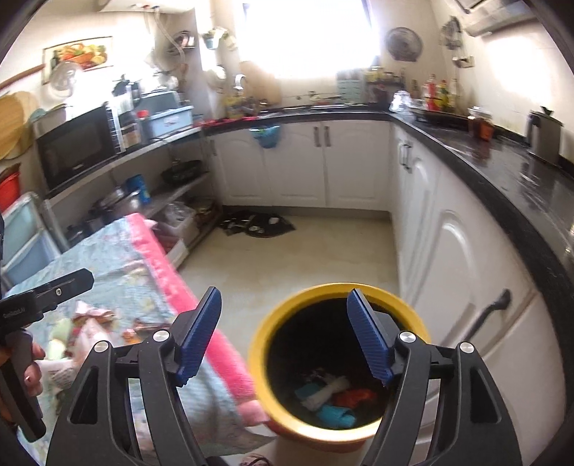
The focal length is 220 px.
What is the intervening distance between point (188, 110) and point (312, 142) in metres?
0.91

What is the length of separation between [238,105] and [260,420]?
6.543 ft

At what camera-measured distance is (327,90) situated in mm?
1501

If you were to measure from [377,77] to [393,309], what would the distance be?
1.65 meters

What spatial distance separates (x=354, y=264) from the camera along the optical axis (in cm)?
114.8

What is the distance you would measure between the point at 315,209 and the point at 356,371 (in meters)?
1.23

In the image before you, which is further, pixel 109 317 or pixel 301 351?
pixel 301 351

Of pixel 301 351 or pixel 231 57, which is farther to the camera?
pixel 231 57

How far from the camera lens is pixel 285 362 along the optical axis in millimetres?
369

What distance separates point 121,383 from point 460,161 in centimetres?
39.8

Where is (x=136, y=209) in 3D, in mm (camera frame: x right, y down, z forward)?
(-809, -127, 997)

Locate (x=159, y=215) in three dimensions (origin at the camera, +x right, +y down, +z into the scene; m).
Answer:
(-0.789, -0.111, 1.219)

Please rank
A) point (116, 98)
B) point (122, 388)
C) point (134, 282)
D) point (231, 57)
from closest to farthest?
point (122, 388) < point (134, 282) < point (116, 98) < point (231, 57)

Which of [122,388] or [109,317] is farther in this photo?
[109,317]

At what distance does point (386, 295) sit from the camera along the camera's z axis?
1.125 ft

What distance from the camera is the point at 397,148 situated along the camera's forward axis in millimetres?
971

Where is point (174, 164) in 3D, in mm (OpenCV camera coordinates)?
(-933, -573, 1617)

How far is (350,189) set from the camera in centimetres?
137.2

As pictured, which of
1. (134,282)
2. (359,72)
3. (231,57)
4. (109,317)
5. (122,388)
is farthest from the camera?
(231,57)

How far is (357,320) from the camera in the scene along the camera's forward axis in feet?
0.32

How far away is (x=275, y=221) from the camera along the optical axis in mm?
1612

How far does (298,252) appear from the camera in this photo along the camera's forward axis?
1.30 meters

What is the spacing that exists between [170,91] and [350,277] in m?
1.74
